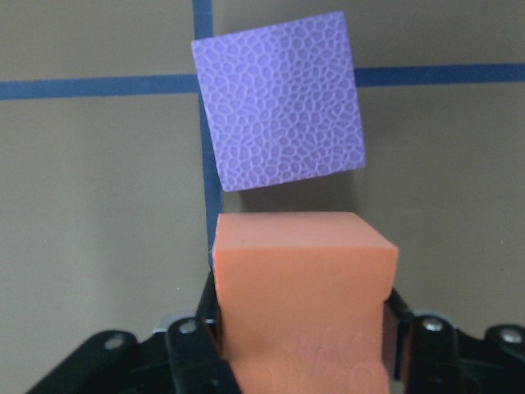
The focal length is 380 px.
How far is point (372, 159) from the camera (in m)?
0.21
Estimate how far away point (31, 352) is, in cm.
23.7
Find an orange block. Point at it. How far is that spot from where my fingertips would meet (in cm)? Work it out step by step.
Where the fingertips would meet: at (296, 288), depth ≈ 15.9 cm
Orange block: at (305, 278), depth ≈ 12.3 cm
Ahead = object depth - fingertip depth = 12.3 - 15.9 = -3.6 cm
Right of the fingertips ≈ 0.0 cm
Down from the fingertips ≈ -1.2 cm
Distance = sqrt(ahead^2 + right^2 + down^2) = sqrt((-3.6)^2 + 0.0^2 + (-1.2)^2) = 3.8 cm
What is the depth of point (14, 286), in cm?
22.9
